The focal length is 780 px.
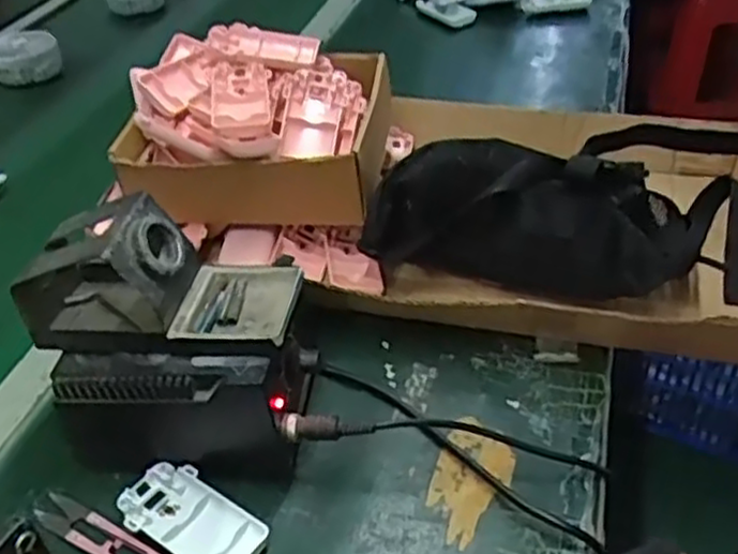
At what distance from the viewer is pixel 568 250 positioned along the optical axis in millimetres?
588

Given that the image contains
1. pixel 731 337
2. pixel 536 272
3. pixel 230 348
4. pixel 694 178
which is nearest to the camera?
pixel 230 348

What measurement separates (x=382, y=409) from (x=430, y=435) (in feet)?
0.155

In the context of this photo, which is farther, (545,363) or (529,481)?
(545,363)

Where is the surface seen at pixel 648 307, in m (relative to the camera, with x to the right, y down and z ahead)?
(0.220, 0.024, 0.609)

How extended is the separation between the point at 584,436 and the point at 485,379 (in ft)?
0.271

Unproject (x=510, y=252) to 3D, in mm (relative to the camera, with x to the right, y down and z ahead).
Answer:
(108, -19, 595)

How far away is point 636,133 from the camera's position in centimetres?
68.2

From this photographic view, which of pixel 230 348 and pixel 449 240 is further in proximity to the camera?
pixel 449 240

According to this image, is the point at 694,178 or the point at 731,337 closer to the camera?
the point at 731,337

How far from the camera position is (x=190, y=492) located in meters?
0.493

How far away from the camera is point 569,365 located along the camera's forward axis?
57.5 cm

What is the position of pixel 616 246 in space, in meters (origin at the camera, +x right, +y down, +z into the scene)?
(0.190, -0.023, 0.596)

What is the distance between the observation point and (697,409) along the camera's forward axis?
4.279 feet

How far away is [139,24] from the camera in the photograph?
1.255m

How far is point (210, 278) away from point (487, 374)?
0.715ft

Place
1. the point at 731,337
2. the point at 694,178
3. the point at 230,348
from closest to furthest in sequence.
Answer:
the point at 230,348 → the point at 731,337 → the point at 694,178

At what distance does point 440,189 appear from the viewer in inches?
23.26

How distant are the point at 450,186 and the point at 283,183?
0.137 metres

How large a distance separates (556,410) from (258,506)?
0.708 ft

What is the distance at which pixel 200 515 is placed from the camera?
1.570 ft

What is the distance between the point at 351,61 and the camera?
73.0 cm

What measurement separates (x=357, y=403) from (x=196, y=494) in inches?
5.26
